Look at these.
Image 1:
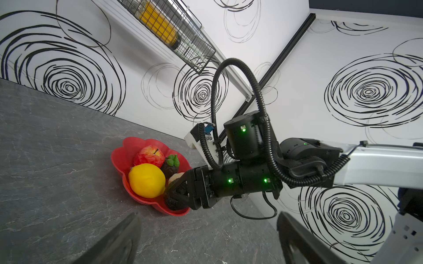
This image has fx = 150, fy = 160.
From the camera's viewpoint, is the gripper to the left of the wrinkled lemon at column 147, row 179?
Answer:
No.
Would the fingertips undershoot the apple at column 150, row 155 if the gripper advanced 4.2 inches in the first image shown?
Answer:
Yes.
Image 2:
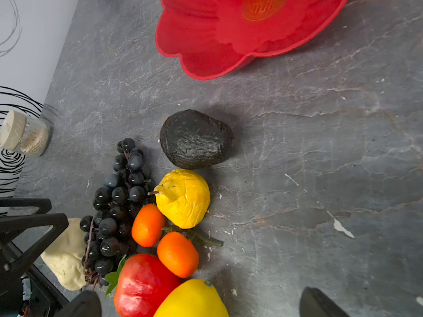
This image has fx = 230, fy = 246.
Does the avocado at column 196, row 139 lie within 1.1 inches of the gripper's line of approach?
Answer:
Yes.
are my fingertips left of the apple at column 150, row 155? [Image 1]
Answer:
No.
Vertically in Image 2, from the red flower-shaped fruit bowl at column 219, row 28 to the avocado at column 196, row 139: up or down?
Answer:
Down.
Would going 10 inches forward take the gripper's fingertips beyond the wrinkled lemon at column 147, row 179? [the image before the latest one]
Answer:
Yes.
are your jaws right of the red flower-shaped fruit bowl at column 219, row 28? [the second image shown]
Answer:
No.
